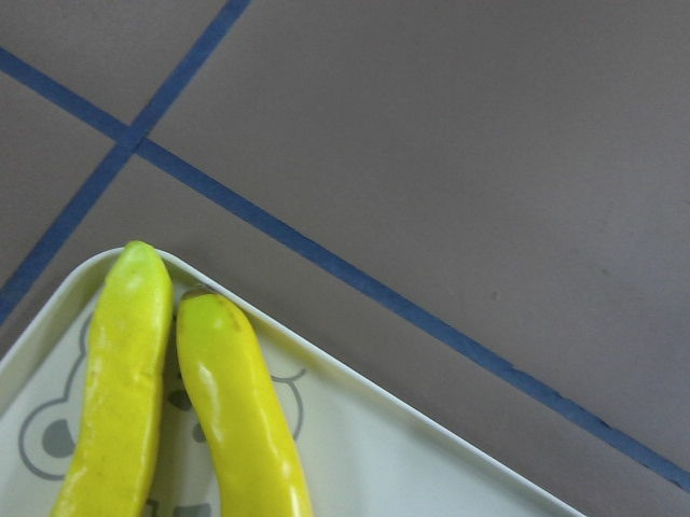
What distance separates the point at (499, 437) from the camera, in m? 0.264 meters
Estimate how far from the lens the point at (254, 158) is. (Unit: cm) 26.1 centimeters
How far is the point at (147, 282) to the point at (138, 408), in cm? 5.2 centimeters
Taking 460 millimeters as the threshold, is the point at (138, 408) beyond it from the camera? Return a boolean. false
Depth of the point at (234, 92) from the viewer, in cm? 26.4 centimeters
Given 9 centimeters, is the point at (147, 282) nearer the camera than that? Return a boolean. false
